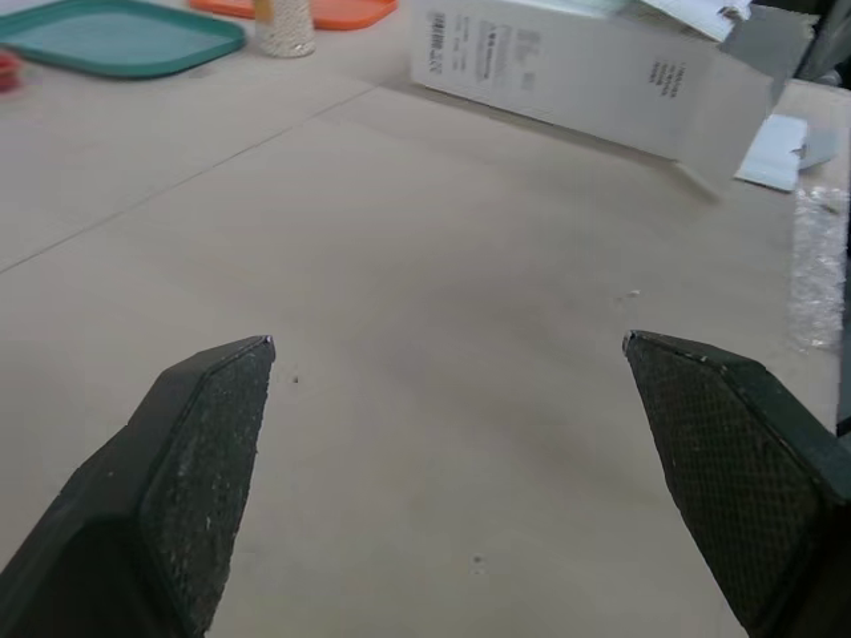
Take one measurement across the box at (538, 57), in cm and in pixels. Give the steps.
Physical size ≈ 27.9 cm
Edges: (413, 32), (771, 106)
Apparent size = √((771 − 413)² + (106 − 32)²) = 366 px
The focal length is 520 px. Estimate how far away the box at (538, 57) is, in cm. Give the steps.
Distance = focal length × physical size ÷ apparent size = 520 × 27.9 ÷ 366 = 39.6 cm
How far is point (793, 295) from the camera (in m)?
0.29
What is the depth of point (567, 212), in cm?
33.5
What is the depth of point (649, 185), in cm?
36.8
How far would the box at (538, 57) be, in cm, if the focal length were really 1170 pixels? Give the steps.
Distance = focal length × physical size ÷ apparent size = 1170 × 27.9 ÷ 366 = 89.2 cm
